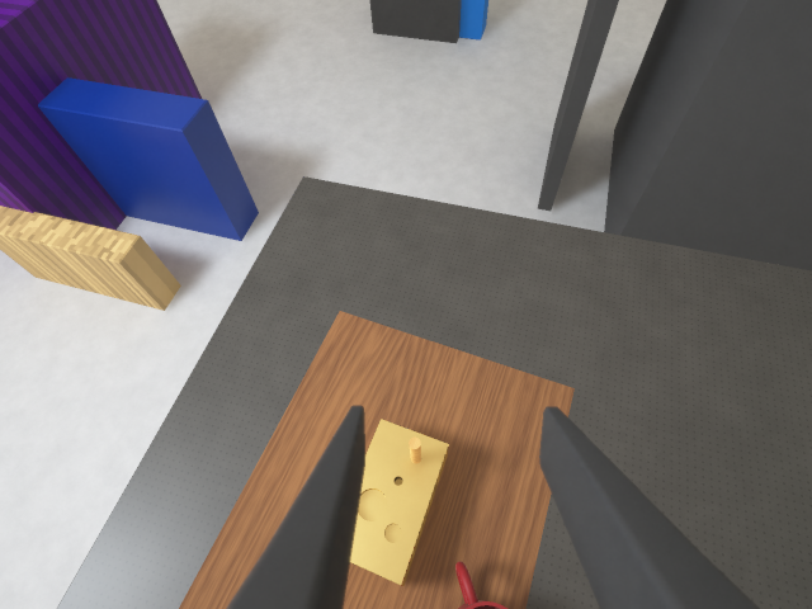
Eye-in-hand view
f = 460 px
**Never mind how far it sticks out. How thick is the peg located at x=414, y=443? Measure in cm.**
roughly 1.2 centimetres

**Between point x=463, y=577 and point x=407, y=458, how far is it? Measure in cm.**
roughly 12.6 centimetres

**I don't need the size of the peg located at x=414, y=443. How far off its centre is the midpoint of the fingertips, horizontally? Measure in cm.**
roughly 9.2 centimetres

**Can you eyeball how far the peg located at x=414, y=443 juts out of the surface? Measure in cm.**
roughly 6.2 centimetres

